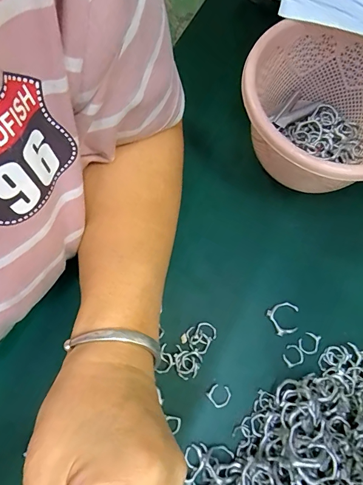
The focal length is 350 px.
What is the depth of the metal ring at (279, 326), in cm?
30.5
